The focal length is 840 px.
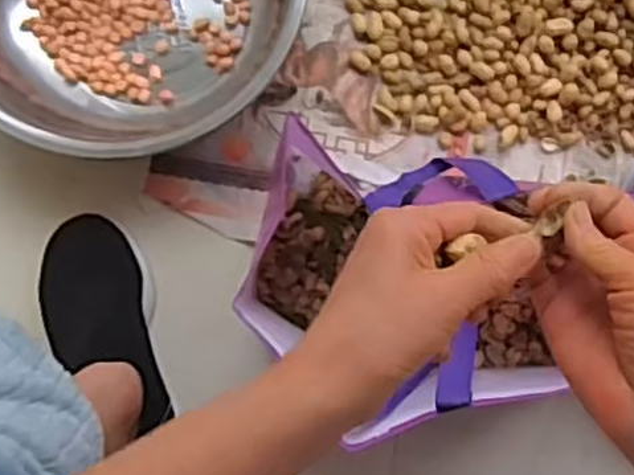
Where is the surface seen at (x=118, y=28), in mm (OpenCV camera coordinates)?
(-181, -203, 872)

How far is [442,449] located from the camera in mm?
801

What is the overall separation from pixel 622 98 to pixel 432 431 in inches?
14.70

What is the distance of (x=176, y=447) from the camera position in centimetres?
32.7

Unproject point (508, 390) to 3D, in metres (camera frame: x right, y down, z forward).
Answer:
(0.138, 0.109, 0.586)

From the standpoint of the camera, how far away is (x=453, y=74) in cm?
81.1

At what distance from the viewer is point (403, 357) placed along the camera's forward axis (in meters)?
0.334

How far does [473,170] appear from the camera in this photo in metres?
0.611

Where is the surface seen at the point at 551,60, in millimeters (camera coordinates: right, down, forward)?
(230, -175, 792)

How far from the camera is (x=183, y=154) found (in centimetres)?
85.4

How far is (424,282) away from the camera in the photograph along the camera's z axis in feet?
1.124

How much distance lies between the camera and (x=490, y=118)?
80.1 cm

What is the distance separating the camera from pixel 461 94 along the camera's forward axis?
80.8 cm

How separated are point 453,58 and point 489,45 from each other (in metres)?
0.037
